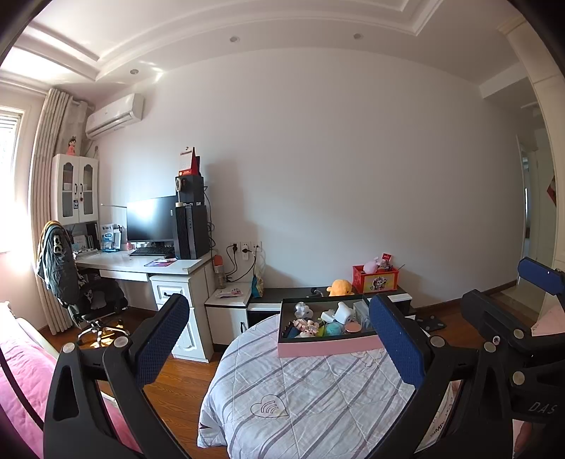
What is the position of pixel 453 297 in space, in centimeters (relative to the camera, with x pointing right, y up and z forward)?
(186.9, -69.2, 167.2)

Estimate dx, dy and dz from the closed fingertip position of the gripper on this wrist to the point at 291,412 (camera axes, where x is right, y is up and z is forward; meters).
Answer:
(0.026, -0.293, 0.165)

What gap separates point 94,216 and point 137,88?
4.952ft

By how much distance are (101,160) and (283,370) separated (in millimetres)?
2650

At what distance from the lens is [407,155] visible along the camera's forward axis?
1574mm

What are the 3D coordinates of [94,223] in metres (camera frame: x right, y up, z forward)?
(-2.032, 0.101, 1.781)

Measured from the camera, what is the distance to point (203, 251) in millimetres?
1544

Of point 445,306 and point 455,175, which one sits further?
point 445,306

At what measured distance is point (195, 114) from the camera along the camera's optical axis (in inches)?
64.77

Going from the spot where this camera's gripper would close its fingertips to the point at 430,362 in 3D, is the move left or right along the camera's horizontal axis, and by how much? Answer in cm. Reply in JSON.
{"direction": "right", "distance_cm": 5.7}

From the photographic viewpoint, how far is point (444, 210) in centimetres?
159.3

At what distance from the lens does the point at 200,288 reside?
1.356 meters

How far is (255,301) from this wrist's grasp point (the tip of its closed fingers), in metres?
1.460

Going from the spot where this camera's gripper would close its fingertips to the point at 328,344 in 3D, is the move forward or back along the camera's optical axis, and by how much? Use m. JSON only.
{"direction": "forward", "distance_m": 0.334}

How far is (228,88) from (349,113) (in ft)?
3.576

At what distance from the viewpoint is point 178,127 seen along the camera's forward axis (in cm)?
166.6

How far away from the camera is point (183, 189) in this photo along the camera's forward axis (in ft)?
4.633

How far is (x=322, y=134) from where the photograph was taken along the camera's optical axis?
1.609m

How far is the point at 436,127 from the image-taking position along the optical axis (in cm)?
151.1

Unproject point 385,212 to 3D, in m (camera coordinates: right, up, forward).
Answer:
(0.895, 0.166, 1.637)

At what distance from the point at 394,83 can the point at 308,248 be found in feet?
5.895

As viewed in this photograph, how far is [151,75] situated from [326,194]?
7.335 feet

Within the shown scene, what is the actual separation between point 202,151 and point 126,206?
0.845m
